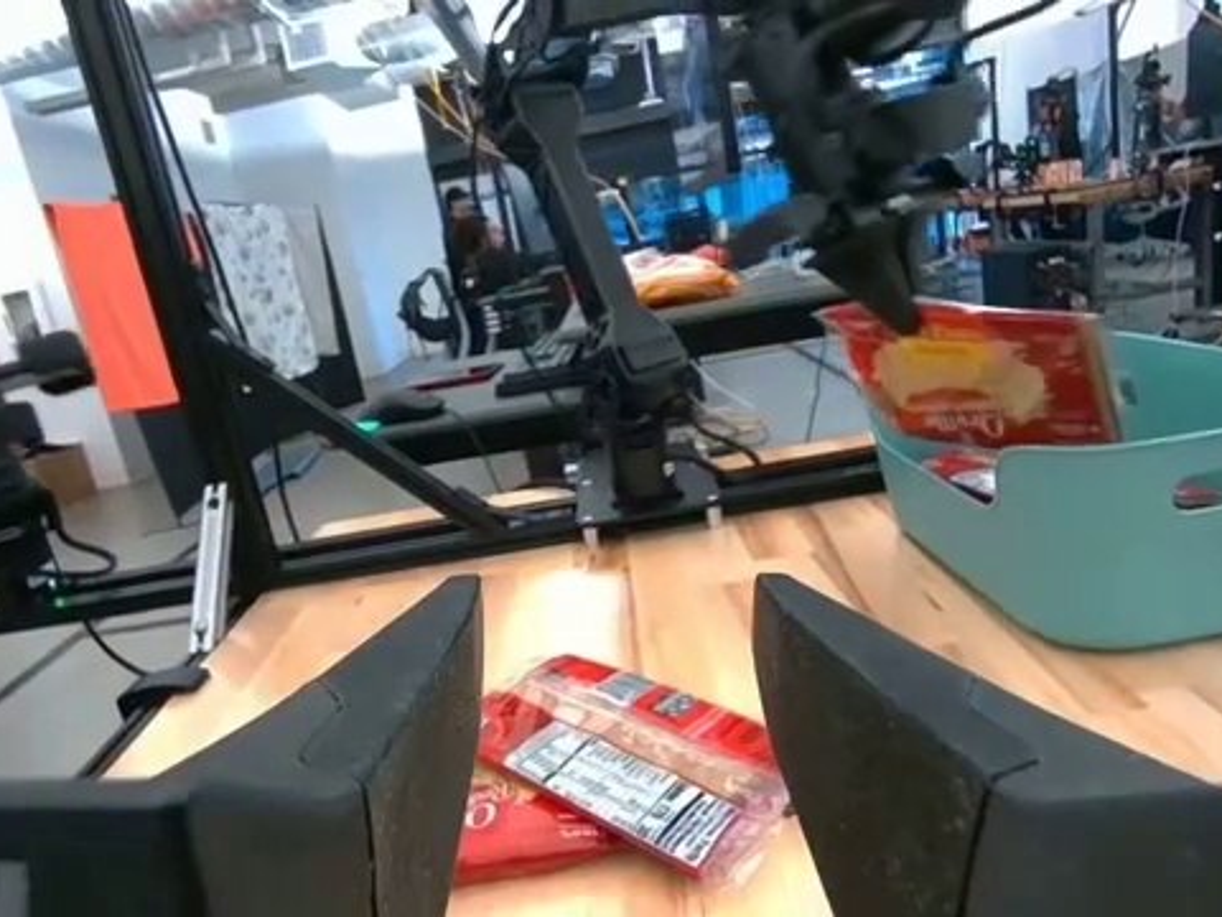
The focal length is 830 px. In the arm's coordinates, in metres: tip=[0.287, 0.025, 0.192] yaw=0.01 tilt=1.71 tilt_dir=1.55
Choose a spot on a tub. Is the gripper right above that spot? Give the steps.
Tub: at (1167, 520)
Where the gripper would land: below the image
Gap right in the image ≈ 0.267 m
Gap up in the image ≈ 0.265 m
Image right, in the arm's axes = (cos(yaw), sin(yaw)) = (cos(0.01), sin(0.01)) = (1.000, 0.010)
Image up, in the arm's axes = (-sin(yaw), cos(yaw)) = (-0.010, 1.000)
Move = gap right × image right + gap up × image up = 0.267 × (1.000, 0.010) + 0.265 × (-0.010, 1.000) = (0.264, 0.268) m
New position = tip + move = (0.287, 0.025) + (0.264, 0.268) = (0.551, 0.293) m
Length of the move = √(0.264² + 0.268²) = 0.376 m
Lined up (within 0.02 m)? 0.376 ≥ 0.02, so no
